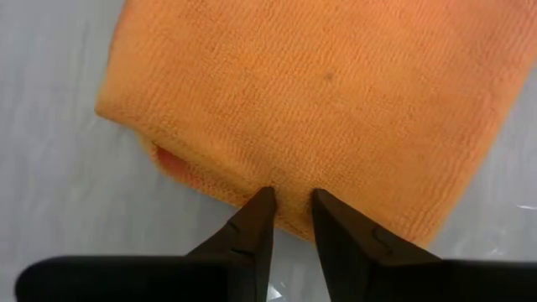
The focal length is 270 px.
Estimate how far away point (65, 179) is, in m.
0.103
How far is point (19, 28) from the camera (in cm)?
10.0
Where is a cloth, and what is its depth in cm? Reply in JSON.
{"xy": [341, 96], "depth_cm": 11.1}
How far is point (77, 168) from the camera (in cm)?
10.4
